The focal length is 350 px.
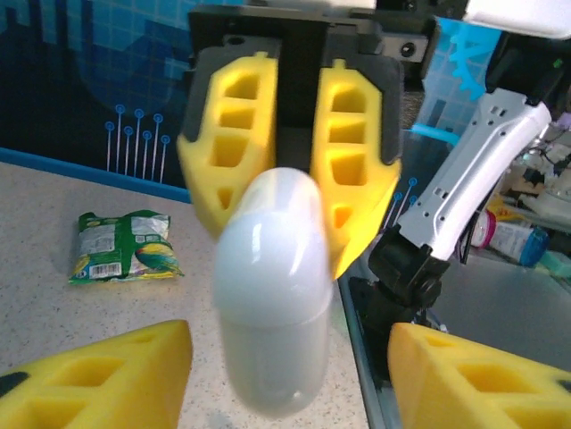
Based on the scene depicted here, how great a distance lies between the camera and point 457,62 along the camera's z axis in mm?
631

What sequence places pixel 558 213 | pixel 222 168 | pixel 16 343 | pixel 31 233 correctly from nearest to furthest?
pixel 222 168
pixel 16 343
pixel 31 233
pixel 558 213

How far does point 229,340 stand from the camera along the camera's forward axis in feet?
0.20

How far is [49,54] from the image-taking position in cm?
62.0

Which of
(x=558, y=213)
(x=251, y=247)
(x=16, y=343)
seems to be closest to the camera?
(x=251, y=247)

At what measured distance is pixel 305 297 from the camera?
56mm

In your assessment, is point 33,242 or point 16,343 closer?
point 16,343

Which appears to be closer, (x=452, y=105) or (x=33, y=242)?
(x=33, y=242)

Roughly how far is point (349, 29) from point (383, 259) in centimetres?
34.9

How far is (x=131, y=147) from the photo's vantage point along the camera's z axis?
70.0cm

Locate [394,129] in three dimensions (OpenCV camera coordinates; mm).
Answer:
(32, -25, 102)

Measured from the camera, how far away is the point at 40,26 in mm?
599

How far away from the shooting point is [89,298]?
1.354ft

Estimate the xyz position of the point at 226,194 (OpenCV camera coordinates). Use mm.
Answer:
(-17, -6, 99)

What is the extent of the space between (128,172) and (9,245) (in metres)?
0.30

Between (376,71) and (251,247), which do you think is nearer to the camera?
(251,247)

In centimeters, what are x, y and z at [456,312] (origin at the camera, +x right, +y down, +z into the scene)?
(28.8, 16.5, 58.0)

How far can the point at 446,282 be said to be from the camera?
0.66 metres

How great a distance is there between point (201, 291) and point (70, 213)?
264mm

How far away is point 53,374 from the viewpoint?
62 mm

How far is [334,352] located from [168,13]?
601 millimetres

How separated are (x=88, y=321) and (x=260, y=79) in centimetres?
38.3

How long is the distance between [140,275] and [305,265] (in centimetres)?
43.7
